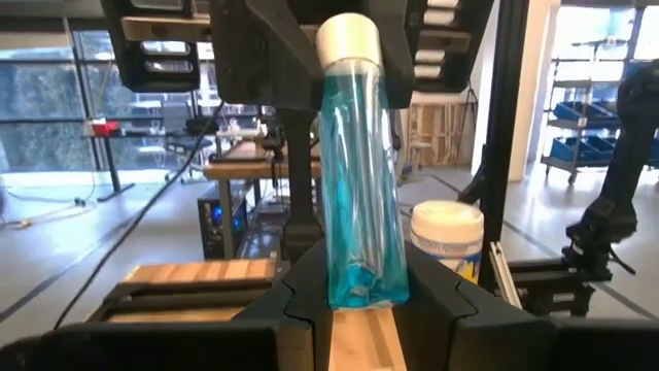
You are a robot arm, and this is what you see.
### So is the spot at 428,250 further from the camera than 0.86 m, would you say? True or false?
false

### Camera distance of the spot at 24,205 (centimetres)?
I'd estimate 390.3 cm.

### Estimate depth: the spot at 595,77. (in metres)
Estimated at 4.429 m.

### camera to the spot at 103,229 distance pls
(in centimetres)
327.3 cm or so.

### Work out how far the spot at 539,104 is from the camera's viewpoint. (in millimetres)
The depth is 4495 mm.

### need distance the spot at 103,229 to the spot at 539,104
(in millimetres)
5452 mm

